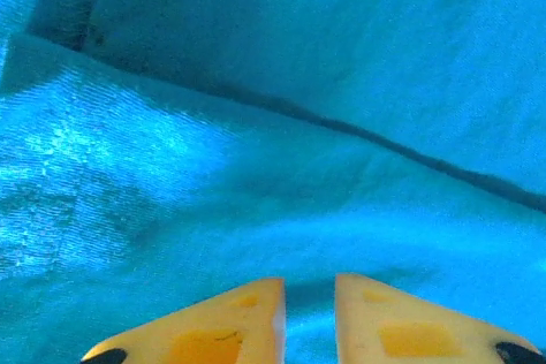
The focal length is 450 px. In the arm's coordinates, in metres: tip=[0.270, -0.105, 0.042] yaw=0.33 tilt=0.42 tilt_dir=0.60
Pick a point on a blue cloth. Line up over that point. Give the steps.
Blue cloth: pixel (300, 69)
Spot straight below the gripper: (275, 243)
Offset right in the picture ≈ 0.009 m
Offset up in the picture ≈ 0.044 m
Picture right, in the arm's axes = (cos(yaw), sin(yaw)) = (cos(0.33), sin(0.33)) = (0.946, 0.324)
Picture up, in the arm's axes = (-sin(yaw), cos(yaw)) = (-0.324, 0.946)
Move = offset right × picture right + offset up × picture up = 0.009 × (0.946, 0.324) + 0.044 × (-0.324, 0.946) = (-0.006, 0.045) m
New position = tip + move = (0.270, -0.105) + (-0.006, 0.045) = (0.264, -0.060) m
Distance to move = √((-0.006)² + 0.045²) = 0.045 m
Lined up before moving (within 0.02 m)? 0.045 ≥ 0.02, so no
